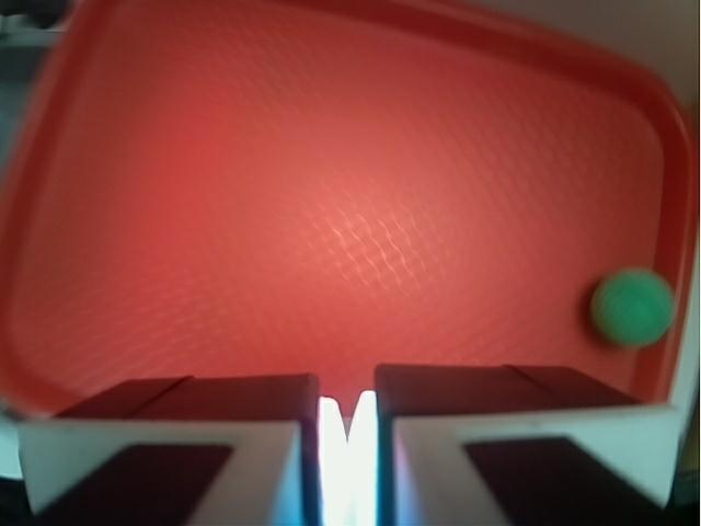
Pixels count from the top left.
I'd like the distance from the camera to the surface at column 256, row 136. Report lengths in m.
Approximately 0.212 m.

Judging from the image, how far is the surface at column 679, row 144 from the surface at column 256, row 136? Report lengths in m.
Straight line: 0.263 m.

Estimate how far from the lens the surface at column 483, row 352 is. Report lengths in m.
It's 0.204 m away.

